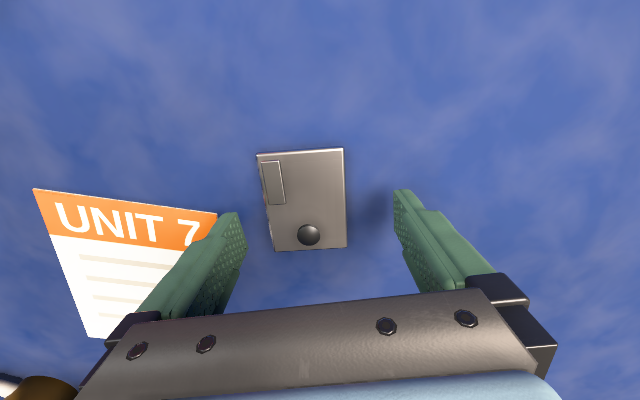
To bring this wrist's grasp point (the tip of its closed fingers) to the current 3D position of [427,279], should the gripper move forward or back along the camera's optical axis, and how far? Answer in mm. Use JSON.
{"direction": "back", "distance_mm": 52}

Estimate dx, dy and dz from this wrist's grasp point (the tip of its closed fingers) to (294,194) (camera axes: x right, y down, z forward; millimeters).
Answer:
(-14, -16, 5)

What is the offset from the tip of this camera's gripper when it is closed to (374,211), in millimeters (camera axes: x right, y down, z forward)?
(40, -5, 16)

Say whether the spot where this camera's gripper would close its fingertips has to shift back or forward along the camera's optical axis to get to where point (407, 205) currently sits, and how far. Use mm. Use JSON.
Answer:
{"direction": "back", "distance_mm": 28}

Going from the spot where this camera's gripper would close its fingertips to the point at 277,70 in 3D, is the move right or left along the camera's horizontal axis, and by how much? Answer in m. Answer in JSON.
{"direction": "left", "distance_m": 0.021}

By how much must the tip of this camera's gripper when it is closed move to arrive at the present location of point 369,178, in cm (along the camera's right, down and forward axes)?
(3.4, -2.7, 0.5)

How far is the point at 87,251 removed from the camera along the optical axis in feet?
0.595

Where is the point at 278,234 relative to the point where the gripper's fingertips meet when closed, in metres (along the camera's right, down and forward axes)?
(-0.027, 0.011, 0.018)

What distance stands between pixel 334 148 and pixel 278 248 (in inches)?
3.24

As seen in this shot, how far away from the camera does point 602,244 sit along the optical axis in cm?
18.0

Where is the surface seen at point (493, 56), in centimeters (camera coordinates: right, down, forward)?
(9.2, -7.6, 12.8)

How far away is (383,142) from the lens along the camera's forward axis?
5.83 inches

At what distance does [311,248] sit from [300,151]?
7.1 cm

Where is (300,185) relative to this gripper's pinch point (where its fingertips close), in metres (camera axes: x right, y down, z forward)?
(-0.010, -0.022, 0.002)

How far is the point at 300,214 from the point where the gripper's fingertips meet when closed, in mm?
16

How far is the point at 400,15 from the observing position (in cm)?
12.1

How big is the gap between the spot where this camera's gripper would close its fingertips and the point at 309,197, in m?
0.016

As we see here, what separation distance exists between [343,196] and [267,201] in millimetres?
50

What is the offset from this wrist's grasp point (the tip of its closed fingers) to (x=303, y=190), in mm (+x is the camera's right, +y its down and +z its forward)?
(-8, -19, 3)

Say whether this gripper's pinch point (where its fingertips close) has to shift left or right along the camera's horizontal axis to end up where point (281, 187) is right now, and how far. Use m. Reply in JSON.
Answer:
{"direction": "left", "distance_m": 0.022}
